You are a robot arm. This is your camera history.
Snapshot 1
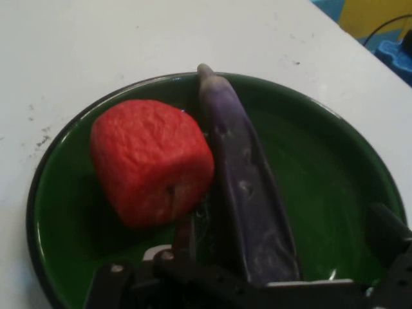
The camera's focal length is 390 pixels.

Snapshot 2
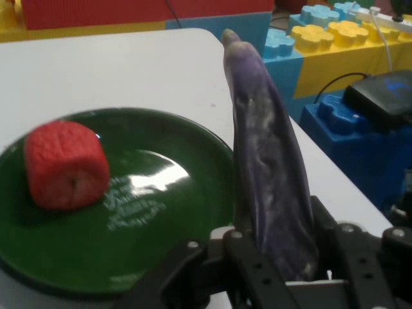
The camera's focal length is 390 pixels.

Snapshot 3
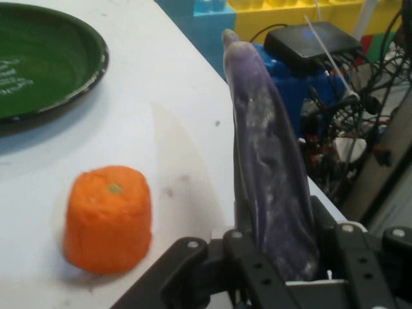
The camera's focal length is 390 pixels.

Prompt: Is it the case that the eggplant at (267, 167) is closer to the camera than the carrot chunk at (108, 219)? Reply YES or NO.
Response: YES

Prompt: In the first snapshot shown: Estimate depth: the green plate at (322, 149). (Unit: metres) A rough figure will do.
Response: The distance from the camera to the green plate at (322, 149) comes out to 0.28 m.

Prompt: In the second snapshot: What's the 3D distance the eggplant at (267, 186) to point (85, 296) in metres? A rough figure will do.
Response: The vector from the eggplant at (267, 186) to point (85, 296) has a length of 0.16 m.

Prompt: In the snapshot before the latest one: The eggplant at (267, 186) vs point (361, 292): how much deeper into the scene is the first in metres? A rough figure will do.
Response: The difference in camera distance, the eggplant at (267, 186) minus point (361, 292), is 0.07 m.

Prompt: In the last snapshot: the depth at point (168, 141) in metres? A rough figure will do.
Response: In camera coordinates, point (168, 141) has a depth of 0.36 m.

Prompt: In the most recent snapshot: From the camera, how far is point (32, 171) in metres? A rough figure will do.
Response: The image puts point (32, 171) at a depth of 0.31 m.

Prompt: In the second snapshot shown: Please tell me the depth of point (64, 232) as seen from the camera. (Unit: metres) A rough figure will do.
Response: From the lens, point (64, 232) is about 0.32 m away.

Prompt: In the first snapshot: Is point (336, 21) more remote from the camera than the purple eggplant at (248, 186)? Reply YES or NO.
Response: YES

